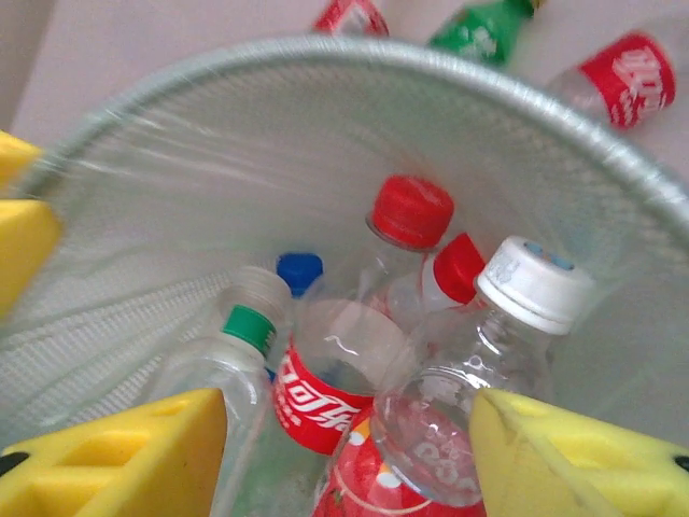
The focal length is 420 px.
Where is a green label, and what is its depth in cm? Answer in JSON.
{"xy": [244, 323], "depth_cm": 22.6}
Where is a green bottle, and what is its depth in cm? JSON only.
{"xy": [481, 32], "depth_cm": 32.9}
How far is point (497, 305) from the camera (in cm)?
12.7
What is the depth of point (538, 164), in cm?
10.5
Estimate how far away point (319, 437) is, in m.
0.190
